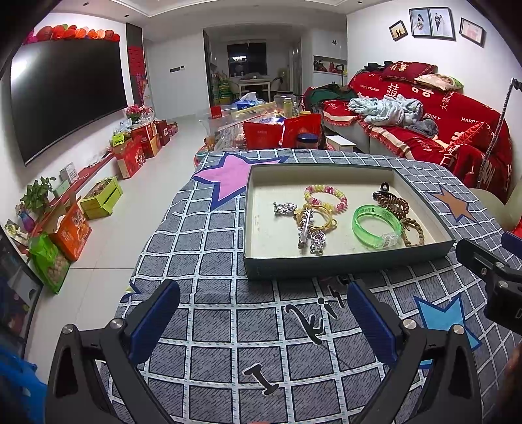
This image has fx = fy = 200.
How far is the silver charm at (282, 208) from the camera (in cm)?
30.0
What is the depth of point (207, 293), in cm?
19.6
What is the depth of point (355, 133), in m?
1.61
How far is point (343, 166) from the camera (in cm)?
34.7
